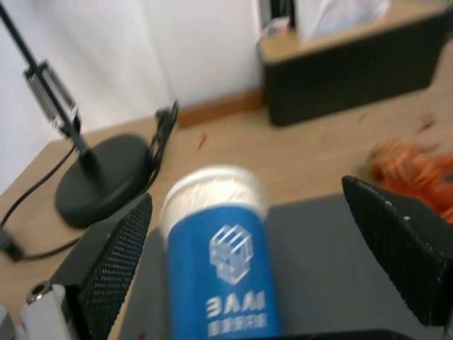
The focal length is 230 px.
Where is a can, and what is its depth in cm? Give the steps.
Position in the image: (214, 210)
Endpoints: (166, 258), (267, 248)
Span in pixels = sqrt((267 - 166)^2 + (258 - 248)^2) = 101 px
Actual span: about 7.8 cm
Distance from the camera = focal length * actual span / span in pixels = 230 * 7.8 / 101 = 17.8 cm
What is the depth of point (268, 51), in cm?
34.5
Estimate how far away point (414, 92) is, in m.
0.34
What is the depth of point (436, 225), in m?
0.07
